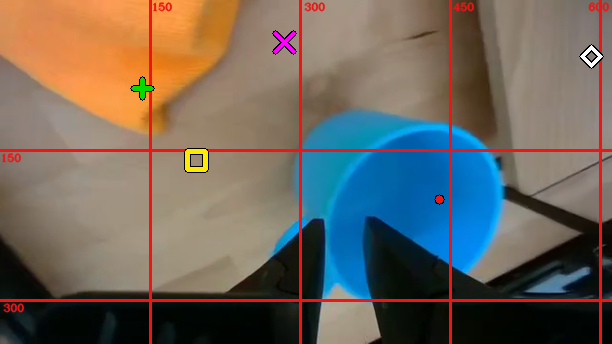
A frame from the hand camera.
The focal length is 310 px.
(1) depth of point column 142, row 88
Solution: 143 mm
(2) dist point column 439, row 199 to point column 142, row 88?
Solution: 159 mm
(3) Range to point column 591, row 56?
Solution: 183 mm
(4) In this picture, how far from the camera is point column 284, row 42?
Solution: 177 mm
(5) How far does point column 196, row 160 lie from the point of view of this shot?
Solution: 186 mm
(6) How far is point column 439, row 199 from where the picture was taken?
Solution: 168 mm
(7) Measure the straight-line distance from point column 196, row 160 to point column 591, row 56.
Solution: 245 mm
